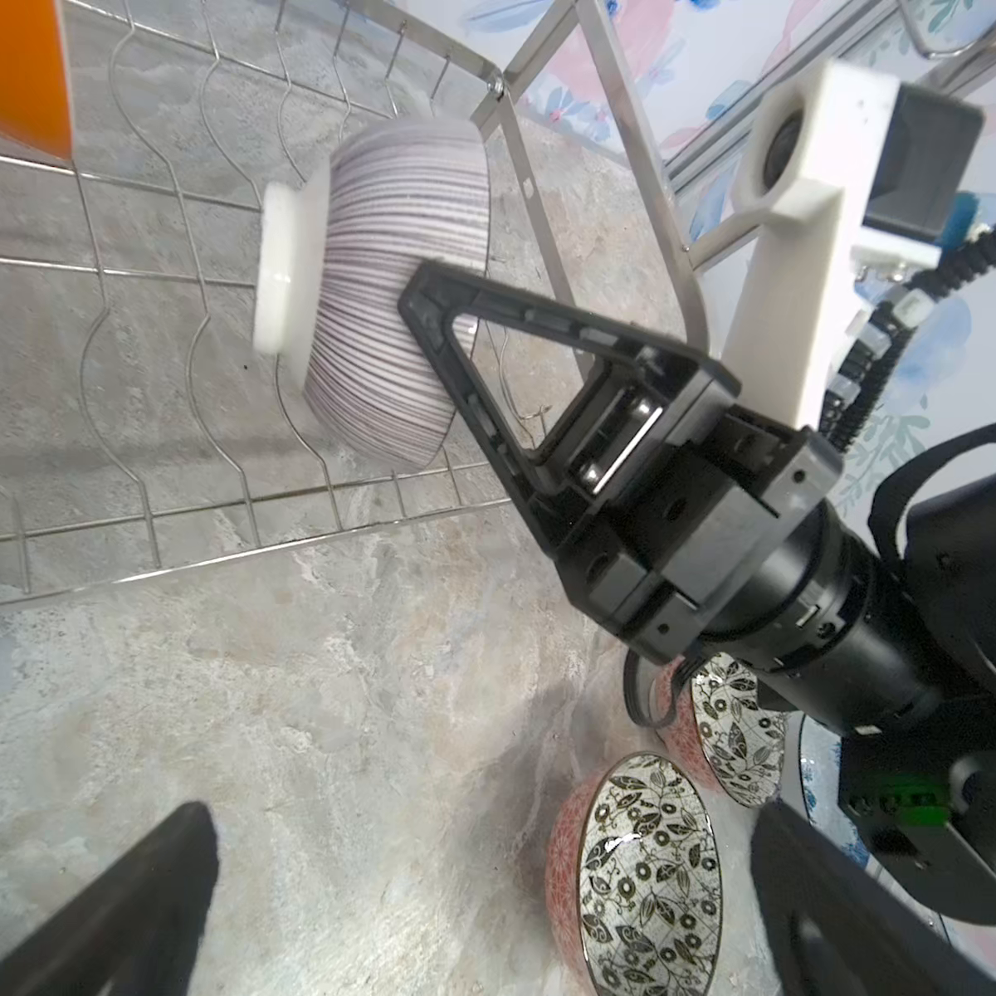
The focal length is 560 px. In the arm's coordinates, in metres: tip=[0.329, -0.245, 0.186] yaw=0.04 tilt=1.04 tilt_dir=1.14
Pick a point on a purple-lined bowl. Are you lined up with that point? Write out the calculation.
Purple-lined bowl: pixel (386, 285)
Where the gripper would land if lowered straight down: (214, 798)
Gap right in the image ~ -0.014 m (measured parallel to the ground, though from here the point appears right of the landing spot)
Gap up in the image ~ 0.124 m
Image right, in the arm's axes = (cos(yaw), sin(yaw)) = (cos(0.04), sin(0.04)) = (0.999, 0.040)
Image up, in the arm's axes = (-sin(yaw), cos(yaw)) = (-0.040, 0.999)
Move = gap right * image right + gap up * image up = -0.014 * (0.999, 0.040) + 0.124 * (-0.040, 0.999) = (-0.019, 0.123) m
New position = tip + move = (0.329, -0.245) + (-0.019, 0.123) = (0.310, -0.122) m
Length of the move = sqrt((-0.019)**2 + 0.123**2) = 0.124 m
Lined up (within 0.02 m)? 0.124 >= 0.02, so no
